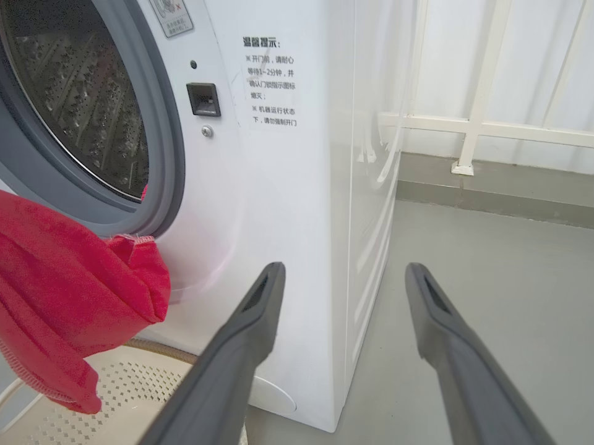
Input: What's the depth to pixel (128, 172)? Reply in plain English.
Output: About 25.2in from the camera.
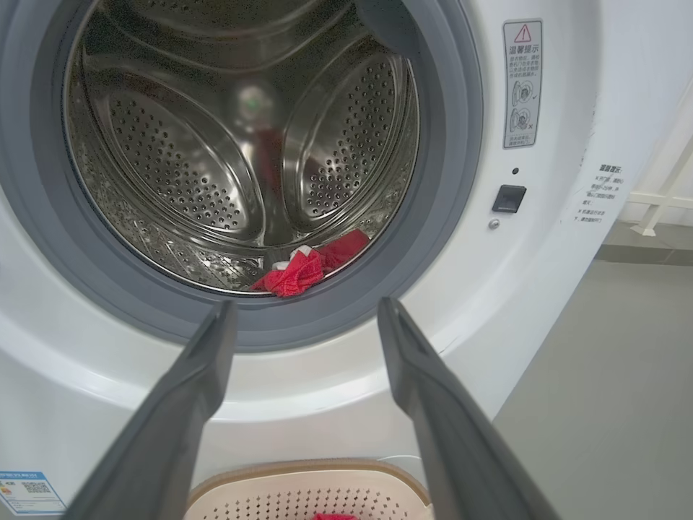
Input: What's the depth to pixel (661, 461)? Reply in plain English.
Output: About 26.7in from the camera.
